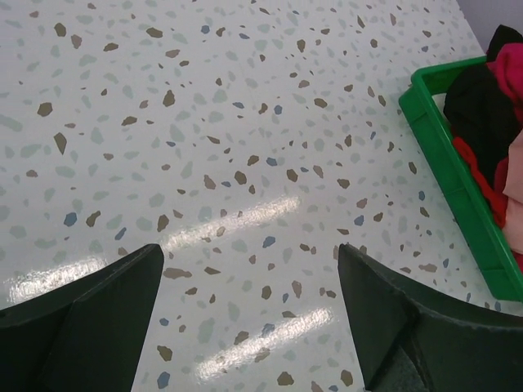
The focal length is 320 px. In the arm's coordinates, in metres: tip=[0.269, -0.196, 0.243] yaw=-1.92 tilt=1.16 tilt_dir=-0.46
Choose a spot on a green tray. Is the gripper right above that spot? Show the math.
Green tray: pixel (500, 269)
Spot straight below the gripper: (205, 279)
Offset right in the image ≈ 0.400 m
Offset up in the image ≈ 0.015 m
Image right, in the arm's axes = (cos(yaw), sin(yaw)) = (cos(-1.92), sin(-1.92)) = (-0.342, -0.940)
Image up, in the arm's axes = (-sin(yaw), cos(yaw)) = (0.940, -0.342)
Move = offset right · image right + offset up · image up = 0.400 · (-0.342, -0.940) + 0.015 · (0.940, -0.342) = (-0.123, -0.381) m
New position = tip + move = (0.269, -0.196) + (-0.123, -0.381) = (0.146, -0.577) m
Length of the move = √((-0.123)² + (-0.381)²) = 0.400 m
Lined up (within 0.02 m)? 0.400 ≥ 0.02, so no
